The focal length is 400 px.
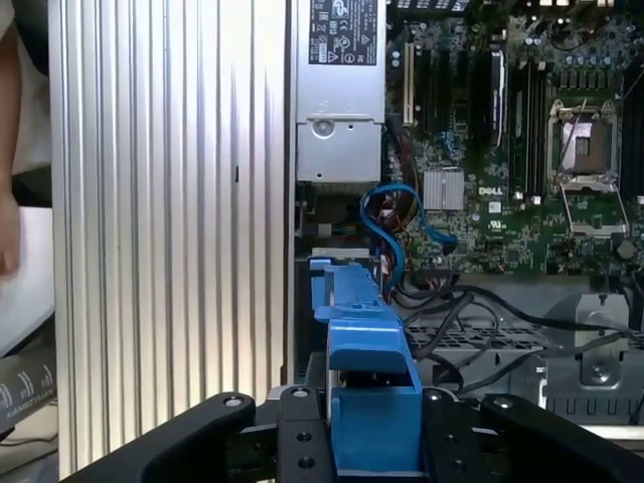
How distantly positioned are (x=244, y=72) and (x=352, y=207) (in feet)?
0.67

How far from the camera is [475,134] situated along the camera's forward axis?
434mm

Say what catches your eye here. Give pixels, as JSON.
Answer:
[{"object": "thin blue cable", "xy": [366, 210]}, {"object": "green motherboard", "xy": [503, 151]}]

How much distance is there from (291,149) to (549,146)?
309 mm

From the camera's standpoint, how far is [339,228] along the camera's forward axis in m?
0.38

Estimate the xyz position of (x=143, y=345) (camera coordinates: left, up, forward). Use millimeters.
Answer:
(208, -116, 464)

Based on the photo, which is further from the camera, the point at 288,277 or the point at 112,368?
the point at 112,368

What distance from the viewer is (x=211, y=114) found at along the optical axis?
460 mm

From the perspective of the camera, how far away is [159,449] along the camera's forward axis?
0.284ft

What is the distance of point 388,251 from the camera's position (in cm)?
36.5

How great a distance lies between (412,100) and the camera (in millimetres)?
425

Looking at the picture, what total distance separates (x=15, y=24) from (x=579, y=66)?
649mm

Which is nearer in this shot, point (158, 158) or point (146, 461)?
point (146, 461)

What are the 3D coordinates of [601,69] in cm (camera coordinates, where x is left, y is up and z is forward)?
(-30.8, 19.5, 43.3)

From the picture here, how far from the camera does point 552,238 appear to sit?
44.4cm

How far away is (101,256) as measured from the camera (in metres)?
0.47

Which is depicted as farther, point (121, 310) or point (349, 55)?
point (121, 310)

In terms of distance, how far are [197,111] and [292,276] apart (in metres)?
0.27
